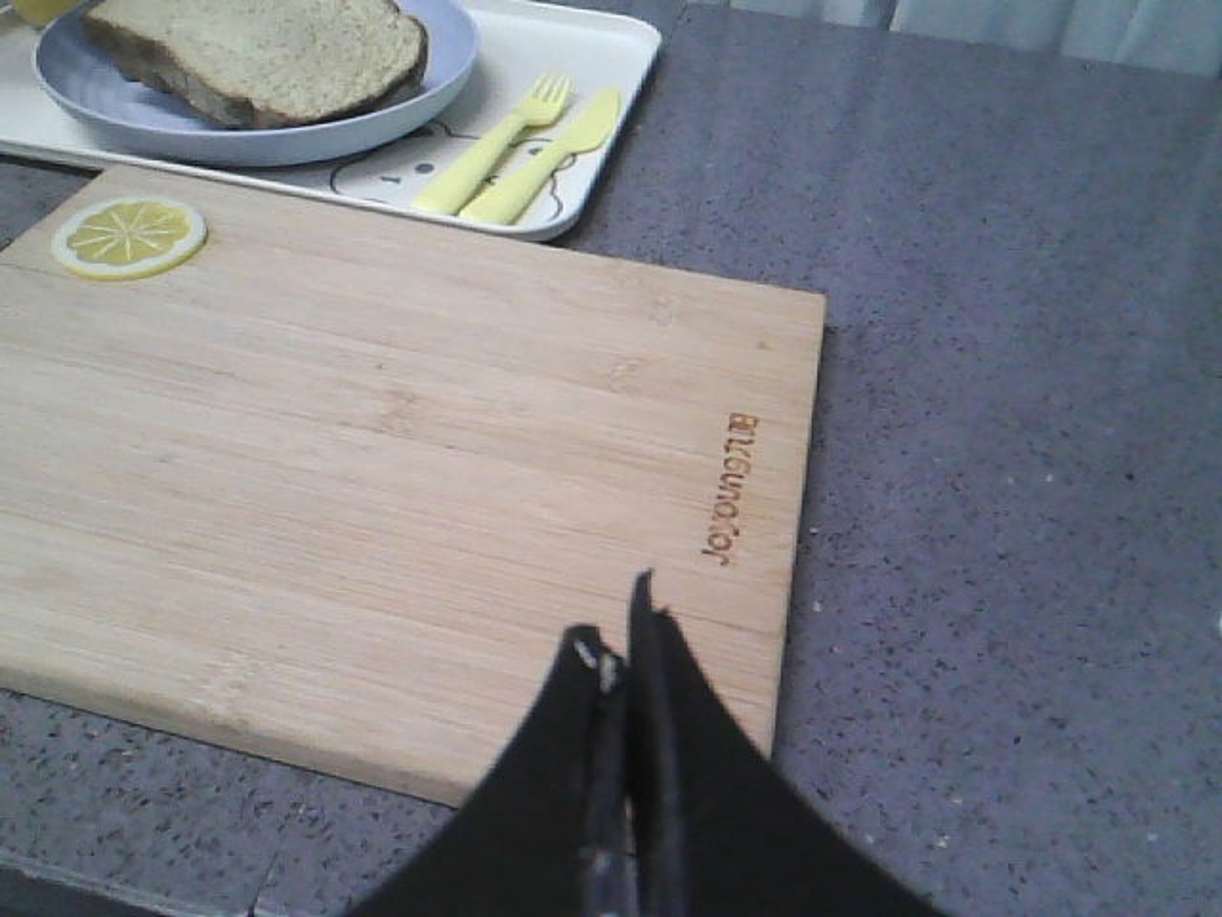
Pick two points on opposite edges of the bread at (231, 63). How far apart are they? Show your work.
Actual size ≈ 15.4 cm
Edge pixels: (115, 63), (424, 63)
Size in the image = 424 − 115 = 309 px
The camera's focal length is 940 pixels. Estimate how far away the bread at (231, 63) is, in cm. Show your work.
Depth = focal length × actual size ÷ size in the image = 940 × 15.4 ÷ 309 = 46.8 cm
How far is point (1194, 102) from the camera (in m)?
0.62
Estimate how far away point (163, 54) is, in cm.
45.1
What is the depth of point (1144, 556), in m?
0.33
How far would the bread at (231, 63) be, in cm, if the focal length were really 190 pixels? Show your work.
Depth = focal length × actual size ÷ size in the image = 190 × 15.4 ÷ 309 = 9.5 cm
